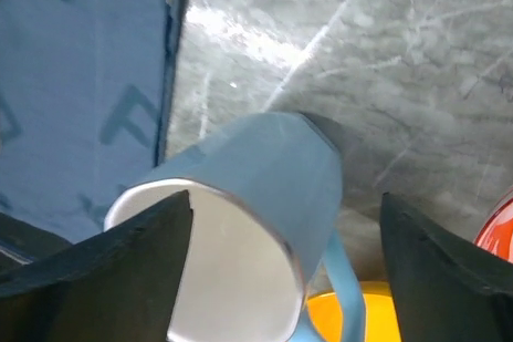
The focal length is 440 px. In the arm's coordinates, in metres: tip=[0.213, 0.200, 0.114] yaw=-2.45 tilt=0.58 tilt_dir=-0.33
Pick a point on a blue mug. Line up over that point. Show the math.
Blue mug: pixel (262, 179)
Where the gripper would land: (351, 115)
Offset right in the picture ≈ -0.012 m
Offset up in the picture ≈ 0.002 m
Picture right, in the arm's axes = (cos(yaw), sin(yaw)) = (cos(-2.45), sin(-2.45)) = (-0.770, -0.638)
Picture up, in the arm's axes = (-sin(yaw), cos(yaw)) = (0.638, -0.770)
Move = offset right × picture right + offset up × picture up = -0.012 × (-0.770, -0.638) + 0.002 × (0.638, -0.770) = (0.011, 0.006) m
Target = tip + move = (0.213, 0.200) + (0.011, 0.006) = (0.224, 0.206) m
Length of the move = √(0.011² + 0.006²) = 0.013 m
Lined up already (within 0.02 m)? 0.013 < 0.02, so yes
